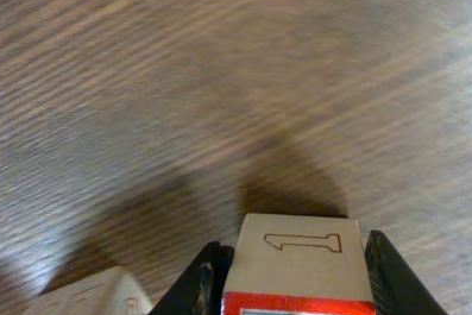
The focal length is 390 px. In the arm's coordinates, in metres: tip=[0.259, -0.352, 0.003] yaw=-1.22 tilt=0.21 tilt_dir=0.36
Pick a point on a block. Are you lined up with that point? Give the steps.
Block: at (297, 294)
Going straight down, the gripper lands at: (281, 261)
Offset right in the picture ≈ 0.004 m
Offset up in the picture ≈ 0.005 m (as if seen from straight overhead; perspective puts the point's pixel below the landing spot)
Picture right, in the arm's axes = (cos(yaw), sin(yaw)) = (cos(-1.22), sin(-1.22)) = (0.344, -0.939)
Picture up, in the arm's axes = (-sin(yaw), cos(yaw)) = (0.939, 0.344)
Move = offset right · picture right + offset up · picture up = 0.004 · (0.344, -0.939) + 0.005 · (0.939, 0.344) = (0.006, -0.002) m
New position = tip + move = (0.259, -0.352) + (0.006, -0.002) = (0.265, -0.354) m
Distance to move = √(0.006² + (-0.002)²) = 0.006 m
Lined up (within 0.02 m)? 0.006 < 0.02, so yes
